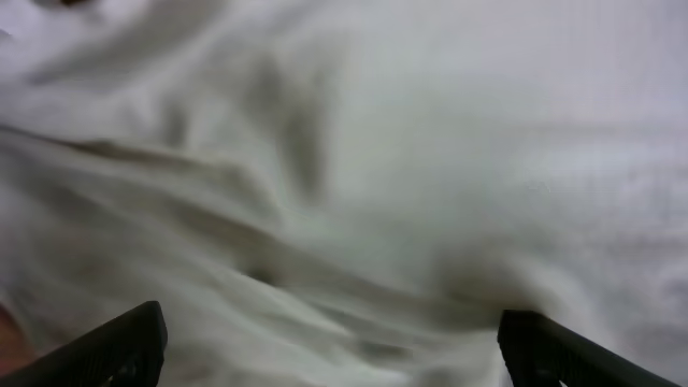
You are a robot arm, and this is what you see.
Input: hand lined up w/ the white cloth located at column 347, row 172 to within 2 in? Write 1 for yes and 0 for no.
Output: 1
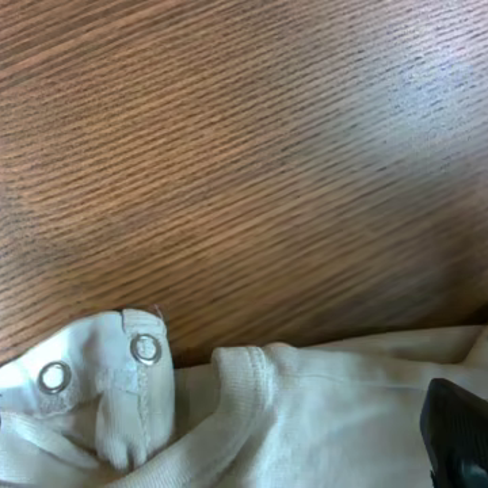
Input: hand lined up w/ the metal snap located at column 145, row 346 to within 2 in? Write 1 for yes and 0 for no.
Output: 1
